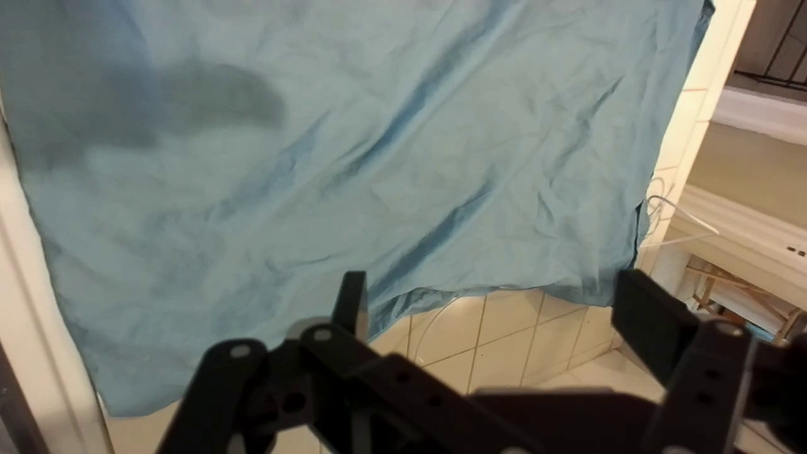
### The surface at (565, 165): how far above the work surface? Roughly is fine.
2 cm

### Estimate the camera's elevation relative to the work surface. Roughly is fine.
36 cm

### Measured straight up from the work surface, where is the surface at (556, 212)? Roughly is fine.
3 cm

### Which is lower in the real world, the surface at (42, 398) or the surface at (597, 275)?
the surface at (42, 398)

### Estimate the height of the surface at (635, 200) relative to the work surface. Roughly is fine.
3 cm

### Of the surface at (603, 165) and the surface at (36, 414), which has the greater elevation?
the surface at (603, 165)

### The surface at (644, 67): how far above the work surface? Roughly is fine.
2 cm

